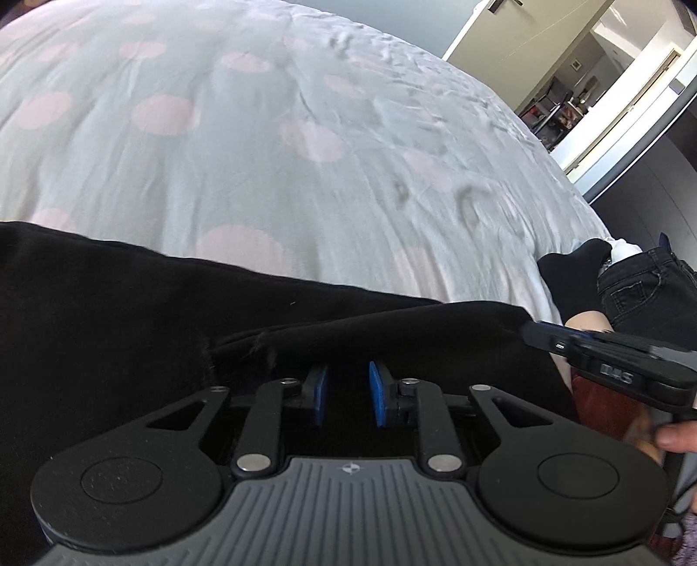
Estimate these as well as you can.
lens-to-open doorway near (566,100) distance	272.9 cm.
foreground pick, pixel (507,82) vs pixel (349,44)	Pixel (349,44).
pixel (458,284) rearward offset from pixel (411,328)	12.1 cm.
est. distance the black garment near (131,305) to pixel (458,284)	25.8 cm.
